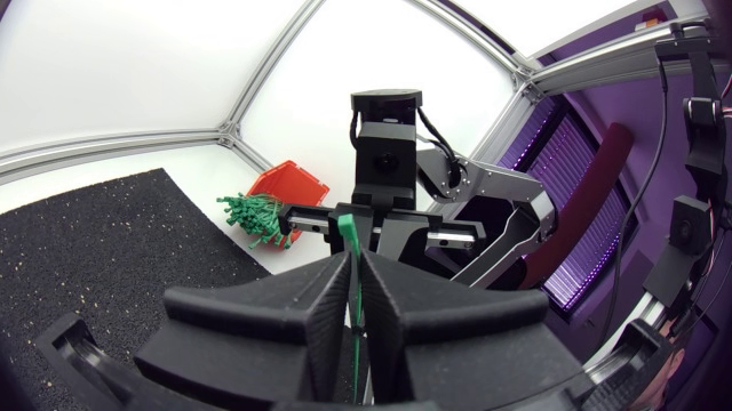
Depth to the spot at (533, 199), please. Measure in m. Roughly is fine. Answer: 0.33
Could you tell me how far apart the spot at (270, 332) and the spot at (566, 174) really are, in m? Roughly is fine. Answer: 2.98
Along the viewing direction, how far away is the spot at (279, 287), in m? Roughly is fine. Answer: 0.05
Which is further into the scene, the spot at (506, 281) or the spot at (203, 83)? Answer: spot at (506, 281)
